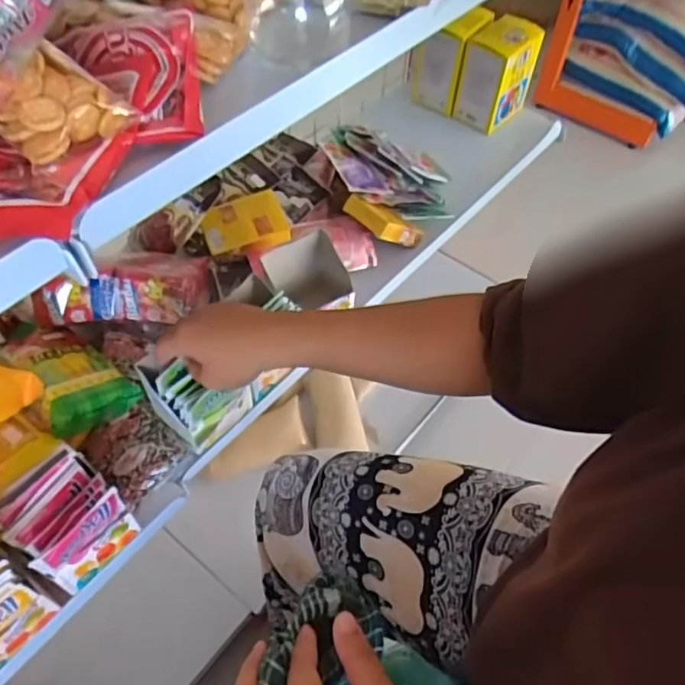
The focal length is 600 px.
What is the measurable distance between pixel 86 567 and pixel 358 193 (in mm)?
538

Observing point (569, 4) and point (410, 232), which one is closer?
point (410, 232)

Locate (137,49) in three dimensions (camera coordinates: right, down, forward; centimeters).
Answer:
(-13.9, -19.9, 40.6)

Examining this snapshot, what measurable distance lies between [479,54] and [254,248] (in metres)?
0.49

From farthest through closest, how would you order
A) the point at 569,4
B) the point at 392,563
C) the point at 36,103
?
the point at 569,4 > the point at 392,563 > the point at 36,103

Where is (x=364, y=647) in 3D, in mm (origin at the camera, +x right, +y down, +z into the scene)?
(13, 178, 347)

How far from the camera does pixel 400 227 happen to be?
776 millimetres

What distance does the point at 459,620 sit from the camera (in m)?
0.54

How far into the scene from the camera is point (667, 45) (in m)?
1.80

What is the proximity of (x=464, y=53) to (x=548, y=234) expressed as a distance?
3.681ft

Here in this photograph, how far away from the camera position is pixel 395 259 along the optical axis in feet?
2.72

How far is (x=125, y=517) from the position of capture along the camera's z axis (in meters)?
0.56

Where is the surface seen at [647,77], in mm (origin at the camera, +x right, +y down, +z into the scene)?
(970, -839, 1877)

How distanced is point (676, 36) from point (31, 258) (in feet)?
6.69

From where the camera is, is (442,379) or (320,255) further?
(320,255)

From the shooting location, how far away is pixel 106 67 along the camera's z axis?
410mm

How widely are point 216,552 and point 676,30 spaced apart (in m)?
1.91

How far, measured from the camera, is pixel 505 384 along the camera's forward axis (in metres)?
0.43

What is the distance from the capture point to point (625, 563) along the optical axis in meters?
0.29

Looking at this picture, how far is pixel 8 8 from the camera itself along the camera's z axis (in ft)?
0.95

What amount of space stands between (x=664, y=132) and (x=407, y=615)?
1882mm

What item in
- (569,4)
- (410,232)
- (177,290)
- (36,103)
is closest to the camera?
(36,103)

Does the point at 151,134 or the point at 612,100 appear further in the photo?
the point at 612,100
